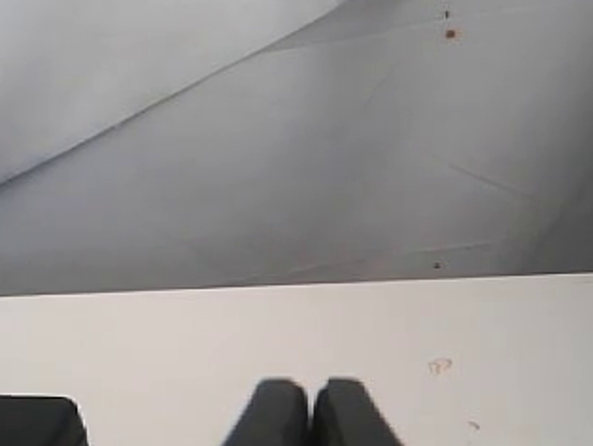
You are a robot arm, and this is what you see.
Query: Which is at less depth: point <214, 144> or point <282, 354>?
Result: That would be point <282, 354>.
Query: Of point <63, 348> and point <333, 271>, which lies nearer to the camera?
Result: Point <63, 348>, it seems.
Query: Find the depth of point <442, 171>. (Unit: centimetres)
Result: It's roughly 94.3 centimeters from the lens.
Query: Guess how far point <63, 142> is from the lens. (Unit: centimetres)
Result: About 93.7 centimeters.
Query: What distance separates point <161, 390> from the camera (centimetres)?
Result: Maybe 59.6 centimeters.
